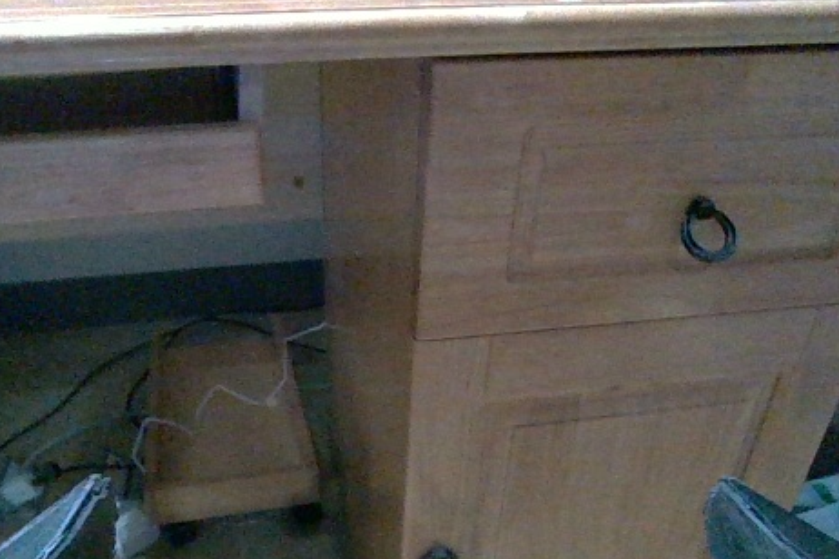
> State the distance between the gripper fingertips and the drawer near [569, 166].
The separation between the fingertips and the drawer near [569, 166] measures 0.420 metres.
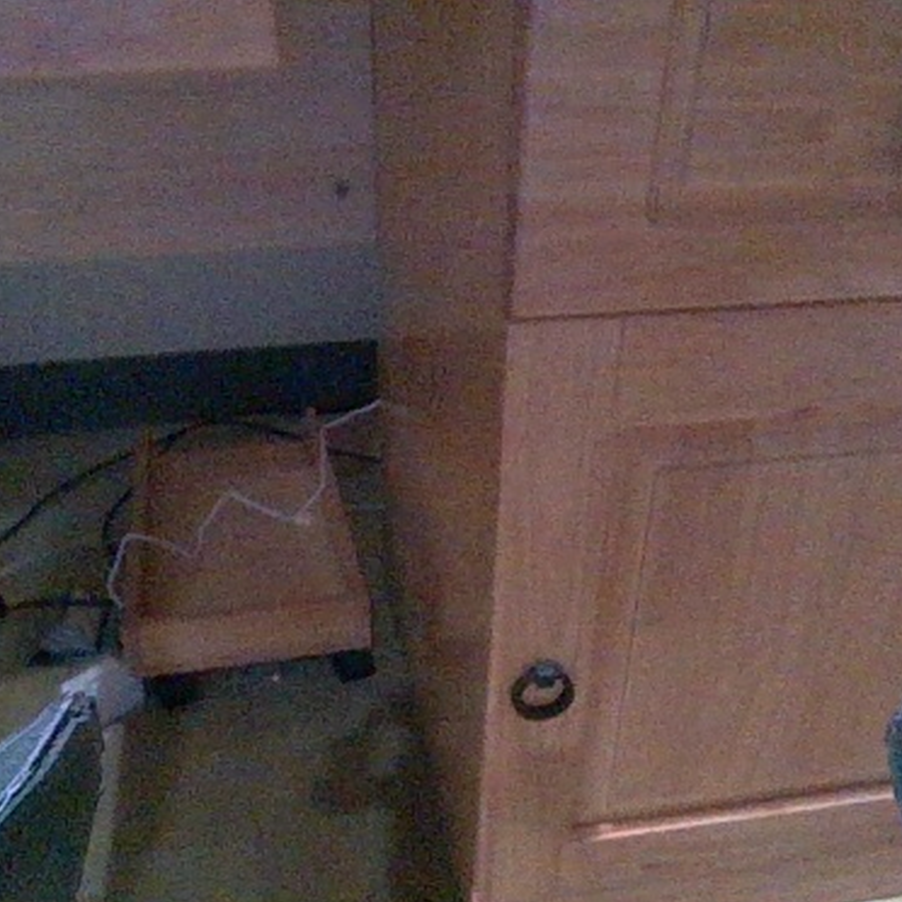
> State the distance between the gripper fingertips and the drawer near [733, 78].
The separation between the fingertips and the drawer near [733, 78] measures 0.415 metres.
